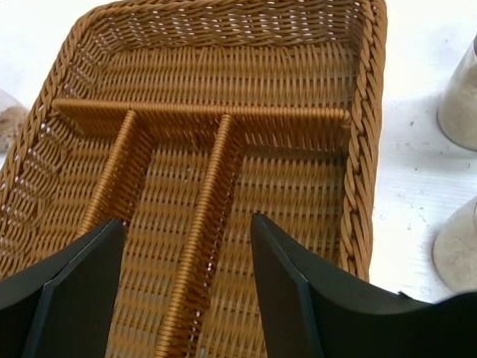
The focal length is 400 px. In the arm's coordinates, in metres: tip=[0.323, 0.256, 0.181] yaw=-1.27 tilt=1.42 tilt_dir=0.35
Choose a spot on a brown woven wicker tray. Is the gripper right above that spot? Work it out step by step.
Brown woven wicker tray: at (191, 112)
Going straight down, the gripper lands at: (263, 308)
Gap right in the image ≈ -0.031 m
Gap up in the image ≈ 0.136 m
Image right, in the arm's axes = (cos(yaw), sin(yaw)) = (cos(-1.27), sin(-1.27)) = (0.296, -0.955)
Image up, in the arm's axes = (-sin(yaw), cos(yaw)) = (0.955, 0.296)
Move = gap right × image right + gap up × image up = -0.031 × (0.296, -0.955) + 0.136 × (0.955, 0.296) = (0.121, 0.070) m
Target = tip + move = (0.323, 0.256) + (0.121, 0.070) = (0.444, 0.326) m
Distance to move = √(0.121² + 0.070²) = 0.140 m
Lined up (within 0.02 m)? 0.140 ≥ 0.02, so no
